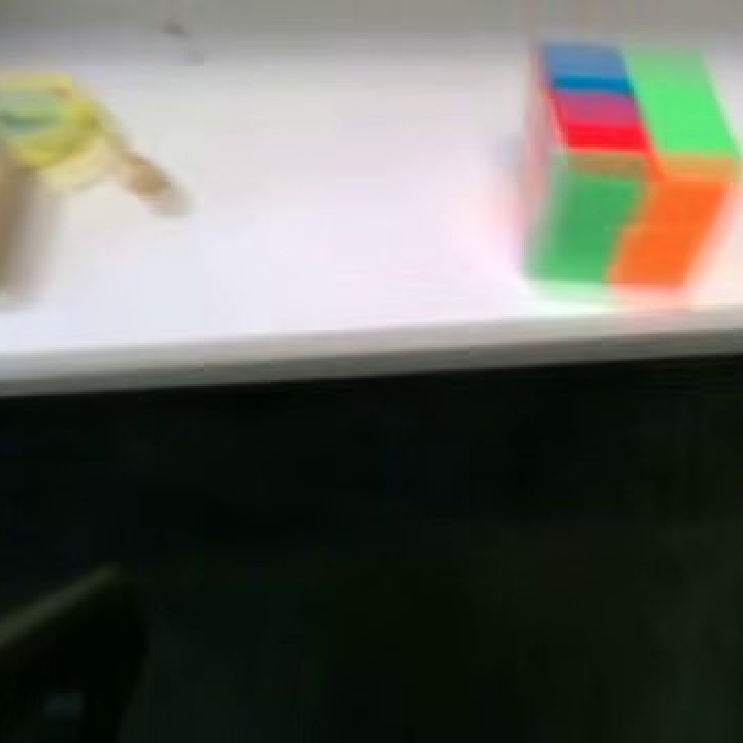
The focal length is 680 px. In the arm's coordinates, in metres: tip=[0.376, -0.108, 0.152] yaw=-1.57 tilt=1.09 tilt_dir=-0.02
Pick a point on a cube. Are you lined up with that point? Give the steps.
Cube: pixel (628, 168)
Where the gripper would land, going straight down: (441, 721)
Gap right in the image ≈ 0.042 m
Gap up in the image ≈ 0.121 m
Image right, in the arm's axes = (cos(yaw), sin(yaw)) = (cos(-1.57), sin(-1.57)) = (0.001, -1.000)
Image up, in the arm's axes = (-sin(yaw), cos(yaw)) = (1.000, 0.001)
Move = gap right × image right + gap up × image up = 0.042 × (0.001, -1.000) + 0.121 × (1.000, 0.001) = (0.121, -0.042) m
New position = tip + move = (0.376, -0.108) + (0.121, -0.042) = (0.497, -0.150) m
Length of the move = √(0.121² + (-0.042)²) = 0.128 m
Lined up (within 0.02 m)? 0.128 ≥ 0.02, so no
